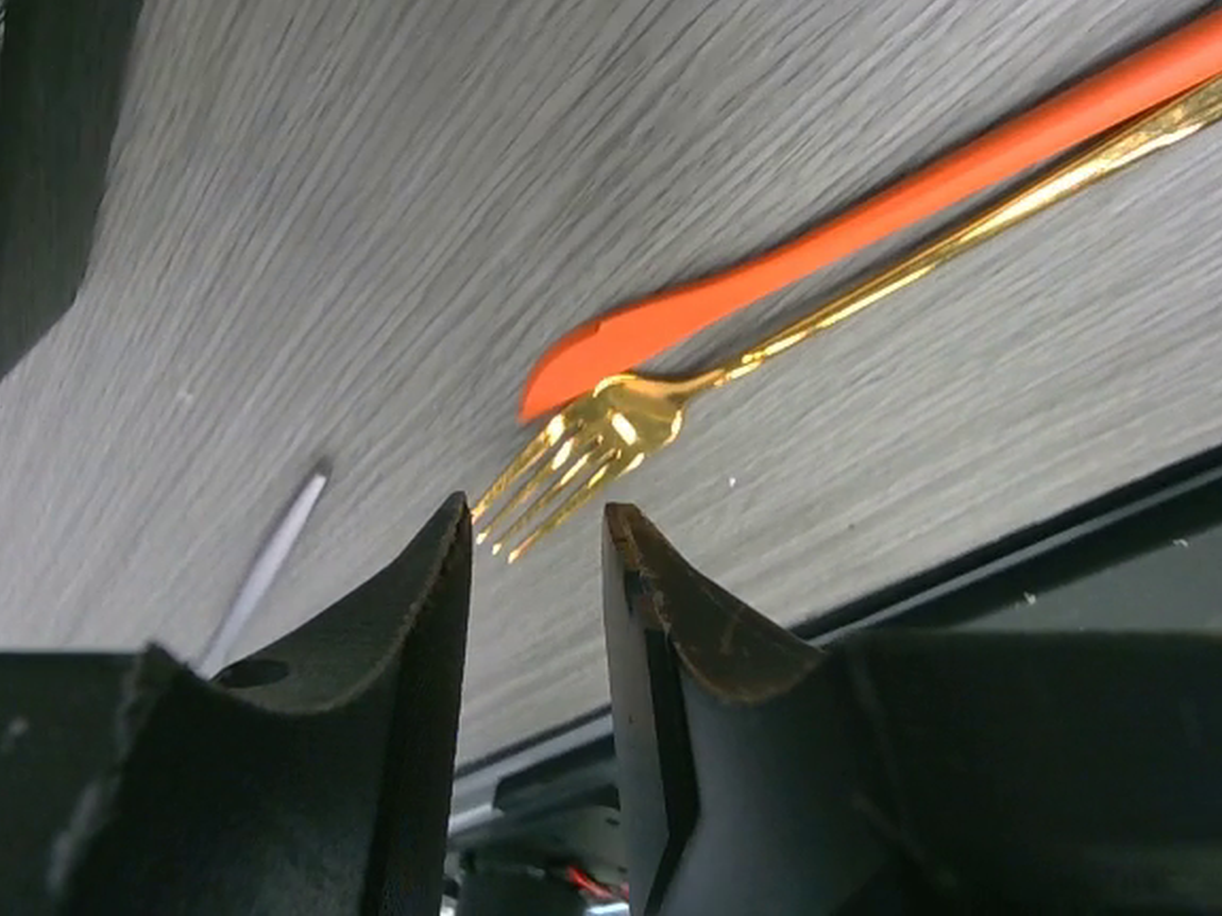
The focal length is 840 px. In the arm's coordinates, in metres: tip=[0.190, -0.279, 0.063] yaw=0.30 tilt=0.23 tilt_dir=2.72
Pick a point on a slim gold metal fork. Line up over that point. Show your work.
Slim gold metal fork: pixel (581, 460)
Spot straight below the gripper: (581, 359)
Gap right in the picture ≈ 0.000 m
Gap up in the picture ≈ -0.033 m
Picture right, in the arm's axes = (cos(yaw), sin(yaw)) = (cos(0.30), sin(0.30)) = (0.955, 0.296)
Picture up, in the arm's axes = (-sin(yaw), cos(yaw)) = (-0.296, 0.955)
Move = gap right * picture right + gap up * picture up = 0.000 * (0.955, 0.296) + (-0.033) * (-0.296, 0.955) = (0.010, -0.032) m
Goal = tip + move = (0.190, -0.279) + (0.010, -0.032) = (0.200, -0.311) m
Distance to move = sqrt(0.010^2 + (-0.032)^2) = 0.034 m
Already lined up (within 0.02 m)? 0.034 >= 0.02, so no
